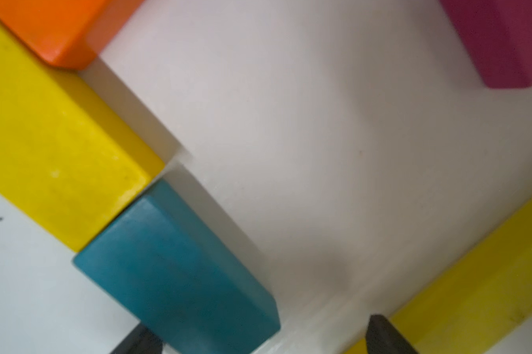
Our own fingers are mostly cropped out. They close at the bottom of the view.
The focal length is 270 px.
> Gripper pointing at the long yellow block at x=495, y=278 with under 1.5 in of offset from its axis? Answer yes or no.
No.
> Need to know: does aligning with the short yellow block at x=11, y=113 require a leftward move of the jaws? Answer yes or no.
Yes.
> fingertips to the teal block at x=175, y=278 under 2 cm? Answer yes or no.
No.
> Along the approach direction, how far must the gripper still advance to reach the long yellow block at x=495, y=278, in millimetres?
11
